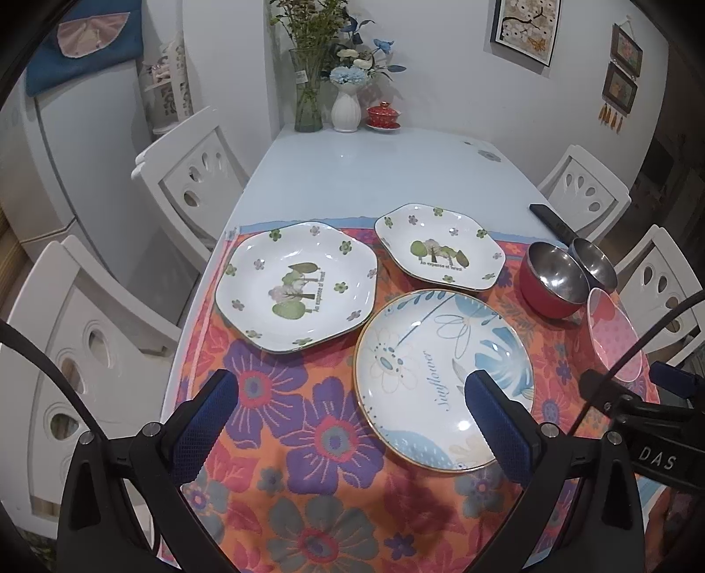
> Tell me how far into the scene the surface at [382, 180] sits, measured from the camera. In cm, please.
I'd estimate 53.0 centimeters.
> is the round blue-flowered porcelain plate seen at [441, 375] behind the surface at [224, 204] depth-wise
No.
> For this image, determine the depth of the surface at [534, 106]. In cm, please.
The depth is 66.9 centimeters.
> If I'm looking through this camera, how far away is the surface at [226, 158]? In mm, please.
That's 575 millimeters.
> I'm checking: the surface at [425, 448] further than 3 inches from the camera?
Yes.
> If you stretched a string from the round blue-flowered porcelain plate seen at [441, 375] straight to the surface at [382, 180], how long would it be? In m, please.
roughly 0.421 meters
